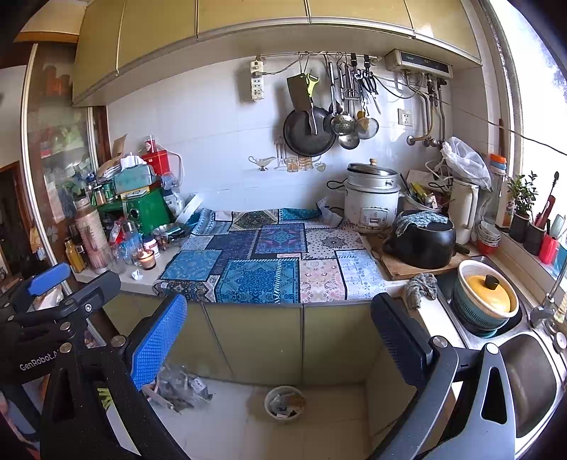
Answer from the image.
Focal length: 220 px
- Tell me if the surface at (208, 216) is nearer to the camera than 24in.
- No
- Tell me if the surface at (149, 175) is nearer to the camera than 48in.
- Yes
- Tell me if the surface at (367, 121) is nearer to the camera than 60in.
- Yes
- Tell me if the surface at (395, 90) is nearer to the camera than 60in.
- Yes
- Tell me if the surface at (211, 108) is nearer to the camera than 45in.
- Yes
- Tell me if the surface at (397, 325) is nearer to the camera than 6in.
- Yes
